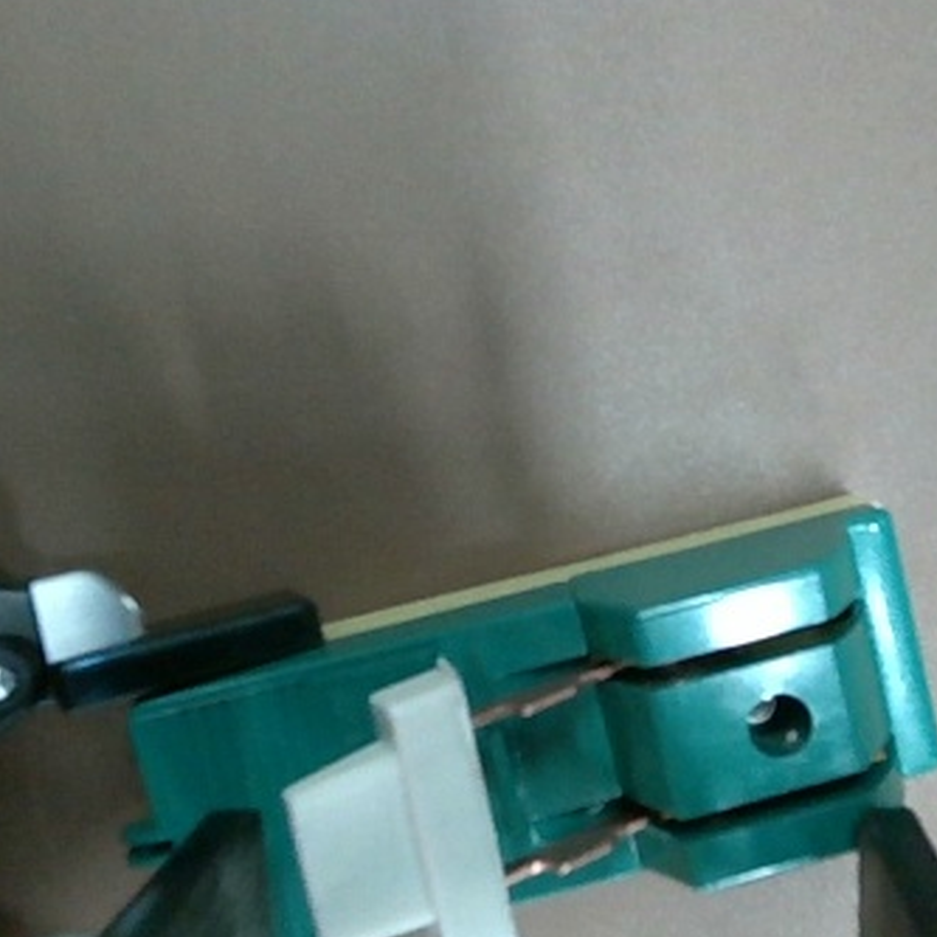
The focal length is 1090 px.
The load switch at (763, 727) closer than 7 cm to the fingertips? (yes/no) yes
